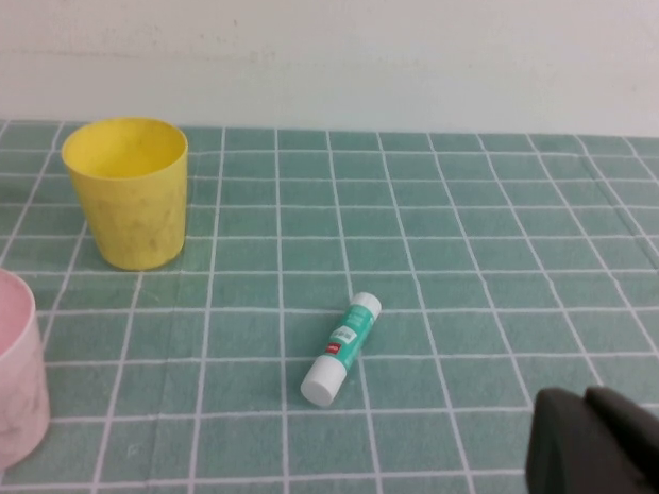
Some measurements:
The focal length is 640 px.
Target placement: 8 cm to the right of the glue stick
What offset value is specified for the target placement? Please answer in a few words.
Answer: 8 cm
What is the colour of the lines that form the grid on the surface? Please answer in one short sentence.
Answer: The grid lines are white.
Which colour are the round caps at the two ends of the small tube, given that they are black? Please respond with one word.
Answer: White
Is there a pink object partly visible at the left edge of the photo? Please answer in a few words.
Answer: Yes, there is.
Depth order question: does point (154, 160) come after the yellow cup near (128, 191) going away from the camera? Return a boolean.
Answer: True
